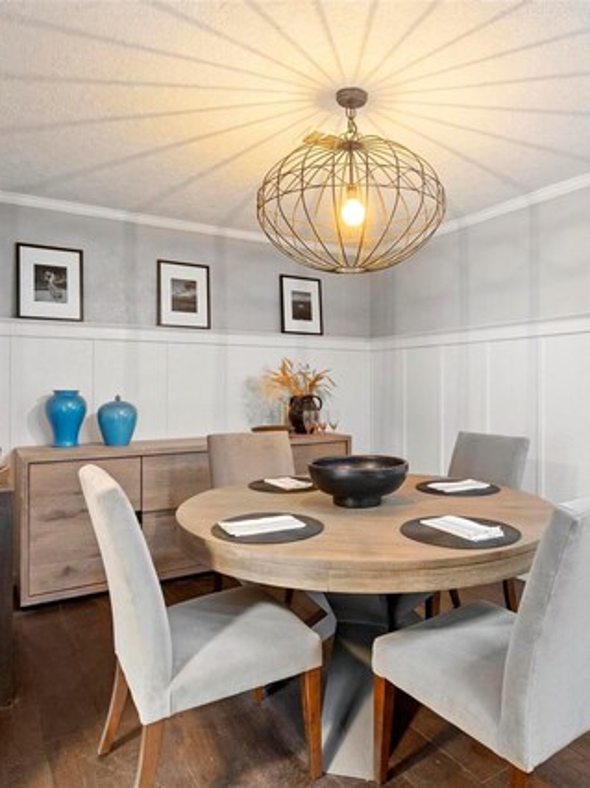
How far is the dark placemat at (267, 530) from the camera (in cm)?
163.6
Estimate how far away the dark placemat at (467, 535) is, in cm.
163.0
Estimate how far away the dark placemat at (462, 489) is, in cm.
233.2
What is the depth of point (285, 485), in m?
2.367
